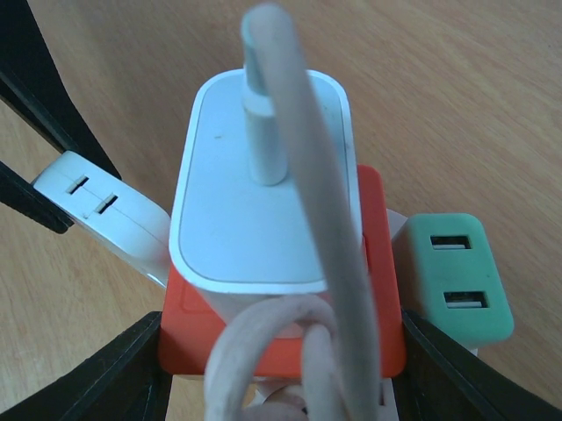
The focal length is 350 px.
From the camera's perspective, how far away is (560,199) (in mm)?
202

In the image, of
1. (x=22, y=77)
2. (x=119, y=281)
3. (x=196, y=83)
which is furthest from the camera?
(x=196, y=83)

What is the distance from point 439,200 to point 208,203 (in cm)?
17.0

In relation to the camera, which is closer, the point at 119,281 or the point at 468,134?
the point at 119,281

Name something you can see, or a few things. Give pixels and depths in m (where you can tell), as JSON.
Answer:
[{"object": "red cube", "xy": [375, 253], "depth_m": 0.089}, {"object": "thick pale cable", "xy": [299, 175]}, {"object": "white block", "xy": [255, 202], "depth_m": 0.071}, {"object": "green adapter", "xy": [452, 272], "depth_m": 0.101}]

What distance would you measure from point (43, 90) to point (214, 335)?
0.286 ft

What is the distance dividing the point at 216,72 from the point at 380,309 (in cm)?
22.6

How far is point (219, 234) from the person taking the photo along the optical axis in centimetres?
6.8

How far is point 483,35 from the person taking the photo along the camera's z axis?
0.918ft

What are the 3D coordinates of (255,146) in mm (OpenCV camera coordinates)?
(-4, -12, 65)

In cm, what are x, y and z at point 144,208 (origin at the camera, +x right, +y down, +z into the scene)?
(-3.9, 0.0, 10.1)

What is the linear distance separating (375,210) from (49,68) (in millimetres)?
104

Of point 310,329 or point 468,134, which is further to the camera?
point 468,134

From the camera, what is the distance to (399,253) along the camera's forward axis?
11.3cm

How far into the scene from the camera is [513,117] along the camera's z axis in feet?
0.772

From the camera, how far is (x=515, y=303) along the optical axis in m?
0.172

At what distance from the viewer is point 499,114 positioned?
236 mm

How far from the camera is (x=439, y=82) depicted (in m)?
0.252
